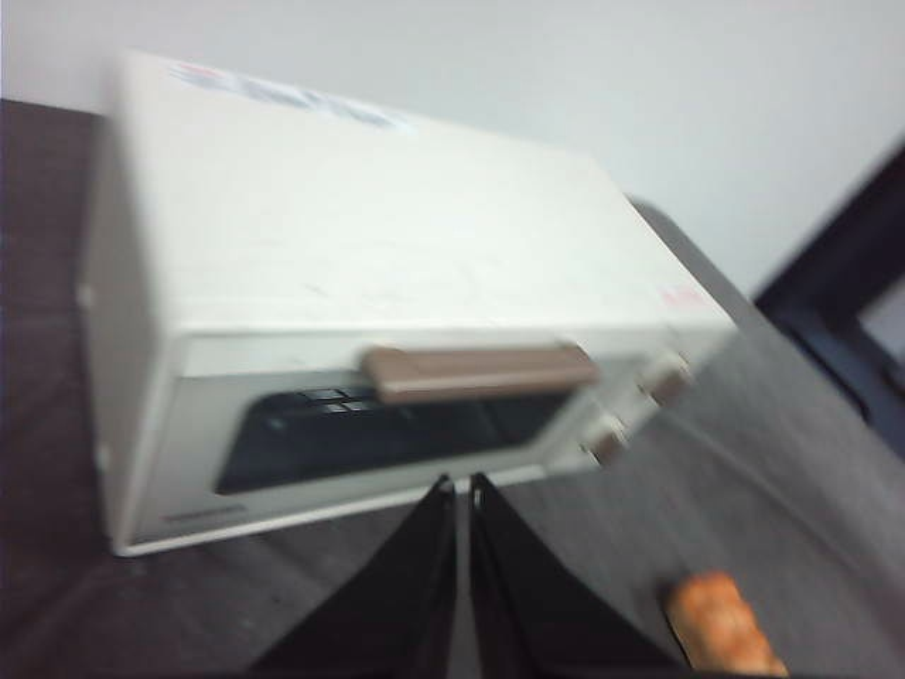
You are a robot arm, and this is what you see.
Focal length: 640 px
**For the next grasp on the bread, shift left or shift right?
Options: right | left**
right

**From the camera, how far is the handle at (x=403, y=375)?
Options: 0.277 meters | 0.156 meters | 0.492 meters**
0.277 meters

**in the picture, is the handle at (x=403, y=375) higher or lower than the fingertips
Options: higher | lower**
higher

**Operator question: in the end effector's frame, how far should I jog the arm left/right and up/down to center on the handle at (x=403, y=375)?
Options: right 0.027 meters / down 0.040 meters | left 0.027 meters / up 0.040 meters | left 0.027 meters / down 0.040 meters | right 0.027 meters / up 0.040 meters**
left 0.027 meters / down 0.040 meters

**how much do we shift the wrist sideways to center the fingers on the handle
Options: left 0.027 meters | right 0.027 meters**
left 0.027 meters

